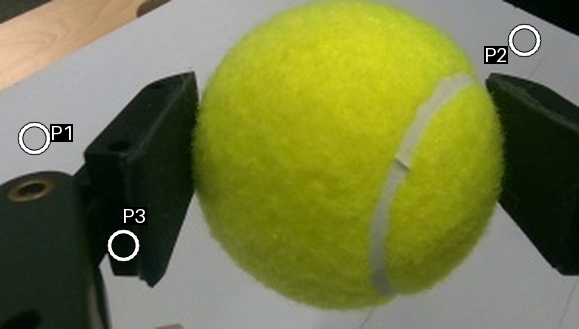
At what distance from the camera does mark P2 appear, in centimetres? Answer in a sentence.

The range from the camera to mark P2 is 40.7 cm.

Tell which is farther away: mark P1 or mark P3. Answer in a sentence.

For mark P1 versus mark P3, the deeper object is mark P1.

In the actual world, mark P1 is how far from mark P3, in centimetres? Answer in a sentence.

The straight-line distance between mark P1 and mark P3 is 26.0 cm.

